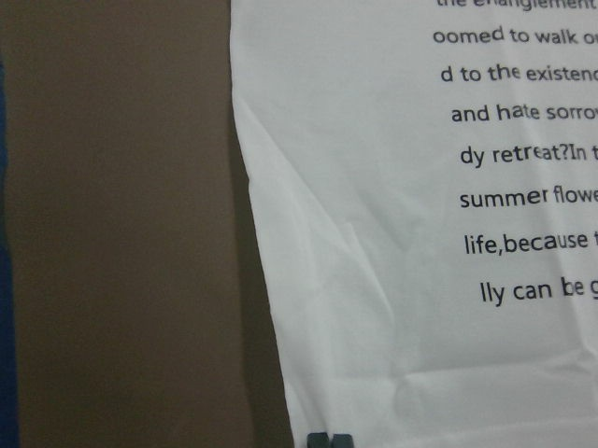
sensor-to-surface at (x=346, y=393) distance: 7.3 in.
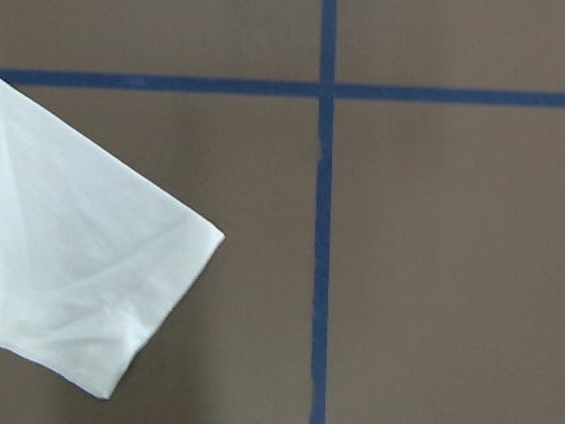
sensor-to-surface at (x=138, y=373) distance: 14.9 in.
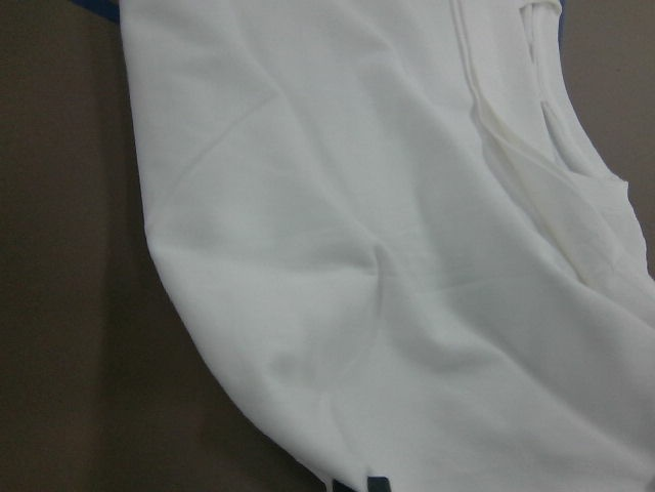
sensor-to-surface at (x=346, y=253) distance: 8.7 in.
